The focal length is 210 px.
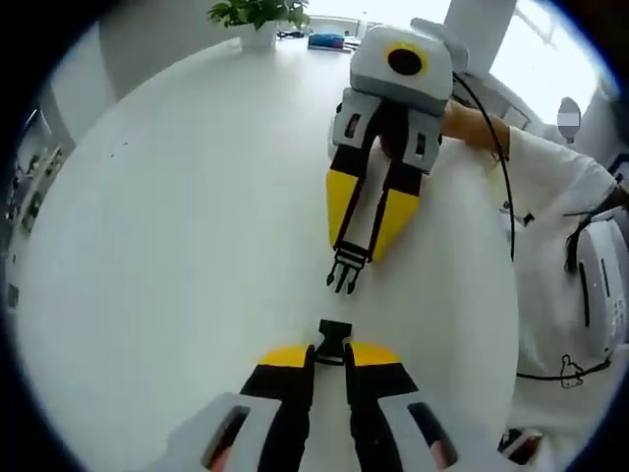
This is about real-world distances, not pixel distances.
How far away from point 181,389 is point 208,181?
0.606 ft

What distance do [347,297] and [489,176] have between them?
0.300 meters

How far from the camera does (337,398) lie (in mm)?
110

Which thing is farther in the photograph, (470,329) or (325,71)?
(325,71)

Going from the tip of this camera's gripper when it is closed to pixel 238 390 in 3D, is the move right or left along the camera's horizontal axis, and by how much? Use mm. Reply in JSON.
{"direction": "left", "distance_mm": 54}

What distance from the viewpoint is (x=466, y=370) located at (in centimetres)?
12.0

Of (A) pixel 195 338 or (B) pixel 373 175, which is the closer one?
(A) pixel 195 338

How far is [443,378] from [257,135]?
11.92 inches

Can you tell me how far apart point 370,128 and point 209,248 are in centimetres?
15.2

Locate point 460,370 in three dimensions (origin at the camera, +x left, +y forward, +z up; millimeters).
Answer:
(-112, 120, -100)

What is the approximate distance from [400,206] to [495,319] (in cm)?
15.1

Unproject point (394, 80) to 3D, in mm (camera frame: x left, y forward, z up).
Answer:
(-50, 105, 117)

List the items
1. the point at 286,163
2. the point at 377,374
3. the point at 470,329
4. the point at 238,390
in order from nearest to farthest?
the point at 377,374, the point at 238,390, the point at 470,329, the point at 286,163

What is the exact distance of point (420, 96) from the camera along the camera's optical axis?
11.0 centimetres

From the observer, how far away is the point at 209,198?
0.166 meters

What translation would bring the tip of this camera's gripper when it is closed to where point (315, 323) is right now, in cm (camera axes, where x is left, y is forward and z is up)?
(0.2, 0.8, 0.0)

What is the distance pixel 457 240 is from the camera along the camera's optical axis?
0.567 ft

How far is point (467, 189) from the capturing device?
0.209m

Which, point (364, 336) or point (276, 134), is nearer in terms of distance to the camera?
point (364, 336)

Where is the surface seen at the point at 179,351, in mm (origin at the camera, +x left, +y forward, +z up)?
(104, 109, -75)

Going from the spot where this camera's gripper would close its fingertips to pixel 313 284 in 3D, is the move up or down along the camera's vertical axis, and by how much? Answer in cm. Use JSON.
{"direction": "up", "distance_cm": 2.4}

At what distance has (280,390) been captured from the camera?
0.062 metres

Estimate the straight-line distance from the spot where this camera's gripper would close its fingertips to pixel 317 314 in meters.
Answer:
0.012

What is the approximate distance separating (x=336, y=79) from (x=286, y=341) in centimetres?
44.8

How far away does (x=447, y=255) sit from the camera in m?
0.164

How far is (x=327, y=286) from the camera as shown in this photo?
143 mm

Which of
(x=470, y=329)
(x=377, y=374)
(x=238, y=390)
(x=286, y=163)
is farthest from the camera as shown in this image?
(x=286, y=163)
